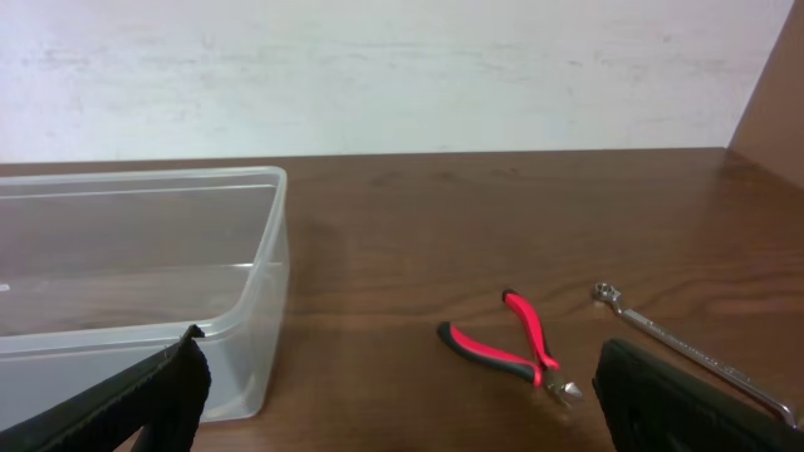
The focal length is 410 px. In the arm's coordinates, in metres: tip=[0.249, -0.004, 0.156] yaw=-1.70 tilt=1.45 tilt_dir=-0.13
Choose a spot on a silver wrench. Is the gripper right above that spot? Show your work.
Silver wrench: at (607, 294)
Where the gripper would land: below the image
Gap right in the image ≈ 0.174 m
Gap up in the image ≈ 0.206 m
Image right, in the arm's axes = (cos(yaw), sin(yaw)) = (cos(-1.70), sin(-1.70)) = (-0.129, -0.992)
Image up, in the arm's axes = (-sin(yaw), cos(yaw)) = (0.992, -0.129)
Move = gap right × image right + gap up × image up = 0.174 × (-0.129, -0.992) + 0.206 × (0.992, -0.129) = (0.182, -0.199) m
Goal = tip + move = (0.249, -0.004) + (0.182, -0.199) = (0.431, -0.203) m
Length of the move = √(0.182² + (-0.199)²) = 0.270 m
Lined up (within 0.02 m)? 0.270 ≥ 0.02, so no
